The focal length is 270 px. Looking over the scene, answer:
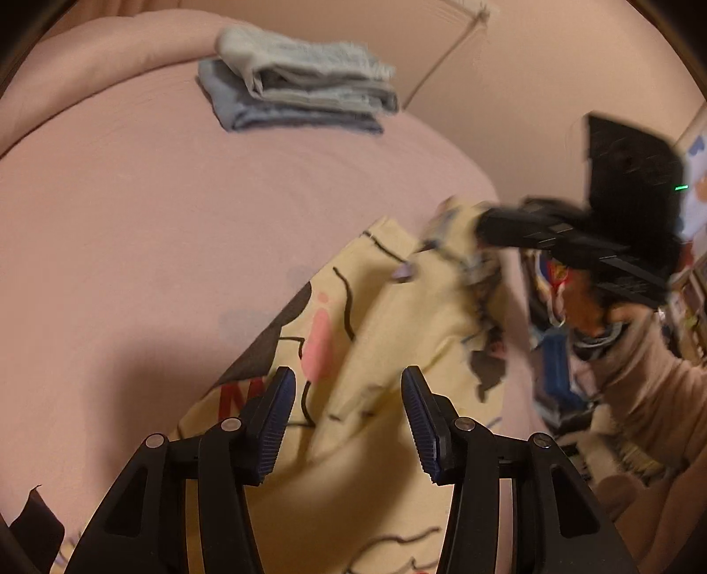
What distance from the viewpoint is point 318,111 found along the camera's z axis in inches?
10.29

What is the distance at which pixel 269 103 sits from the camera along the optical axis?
0.707ft

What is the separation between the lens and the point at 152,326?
11.0cm

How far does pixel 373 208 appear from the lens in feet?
0.778

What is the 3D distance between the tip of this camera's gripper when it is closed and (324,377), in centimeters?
1.5

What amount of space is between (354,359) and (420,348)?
0.048 metres

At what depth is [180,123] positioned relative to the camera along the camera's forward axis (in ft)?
0.636

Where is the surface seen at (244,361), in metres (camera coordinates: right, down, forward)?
(-0.053, 0.030, 0.123)

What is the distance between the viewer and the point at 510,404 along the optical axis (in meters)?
0.186

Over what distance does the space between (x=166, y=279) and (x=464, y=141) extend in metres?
0.963

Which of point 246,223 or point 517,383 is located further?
point 517,383

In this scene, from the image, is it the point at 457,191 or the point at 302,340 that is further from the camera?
the point at 457,191

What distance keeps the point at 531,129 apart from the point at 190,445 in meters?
1.065

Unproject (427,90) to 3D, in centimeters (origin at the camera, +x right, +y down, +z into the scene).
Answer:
(24.4, -68.9, 67.2)

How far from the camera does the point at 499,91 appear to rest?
584mm

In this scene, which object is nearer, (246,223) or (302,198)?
(246,223)

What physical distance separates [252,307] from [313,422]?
6.8 centimetres

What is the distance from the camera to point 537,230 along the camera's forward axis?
11.2 cm

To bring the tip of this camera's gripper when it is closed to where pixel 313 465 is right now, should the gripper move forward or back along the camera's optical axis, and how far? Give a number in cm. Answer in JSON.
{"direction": "back", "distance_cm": 2.4}

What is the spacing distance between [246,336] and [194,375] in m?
0.034

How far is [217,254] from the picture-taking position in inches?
5.80

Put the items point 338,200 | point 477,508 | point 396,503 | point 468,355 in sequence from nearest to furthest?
point 477,508 → point 396,503 → point 468,355 → point 338,200

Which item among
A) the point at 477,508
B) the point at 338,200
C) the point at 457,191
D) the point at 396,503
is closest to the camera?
the point at 477,508

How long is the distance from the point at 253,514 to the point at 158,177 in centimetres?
22.6

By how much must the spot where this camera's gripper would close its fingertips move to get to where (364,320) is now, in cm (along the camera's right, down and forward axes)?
(0.7, -2.2, 3.2)

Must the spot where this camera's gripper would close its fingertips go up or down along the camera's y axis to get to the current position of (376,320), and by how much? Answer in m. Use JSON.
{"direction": "up", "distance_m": 0.024}

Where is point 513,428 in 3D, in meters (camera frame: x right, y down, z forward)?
(0.131, 0.104, 0.175)
